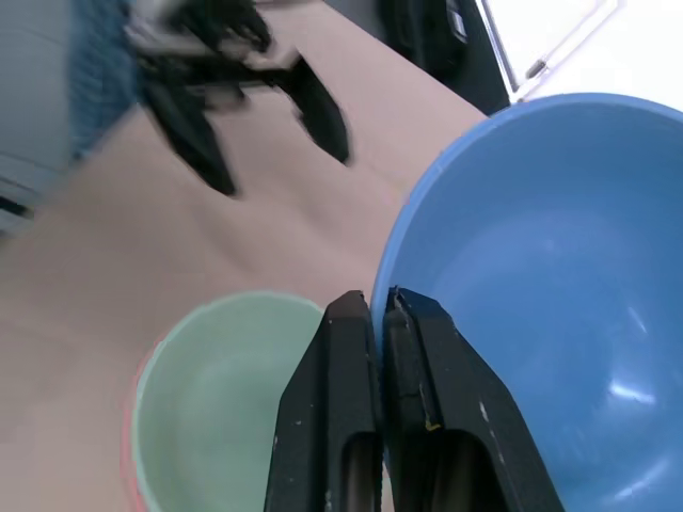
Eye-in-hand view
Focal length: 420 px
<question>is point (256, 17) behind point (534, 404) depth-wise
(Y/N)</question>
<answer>Y</answer>
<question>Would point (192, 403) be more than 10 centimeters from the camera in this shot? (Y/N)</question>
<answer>Y</answer>
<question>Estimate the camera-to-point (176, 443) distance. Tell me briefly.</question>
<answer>Seen from the camera, point (176, 443) lies at a depth of 22.9 centimeters.</answer>
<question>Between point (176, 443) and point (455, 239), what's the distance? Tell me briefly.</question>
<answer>Point (455, 239) lies at a distance from point (176, 443) of about 19.7 centimeters.</answer>
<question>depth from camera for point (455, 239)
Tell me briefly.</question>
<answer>The distance from the camera to point (455, 239) is 11.7 centimeters.</answer>
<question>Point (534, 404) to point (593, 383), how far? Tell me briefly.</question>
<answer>Going straight from point (534, 404) to point (593, 383) covers 2.3 centimeters.</answer>
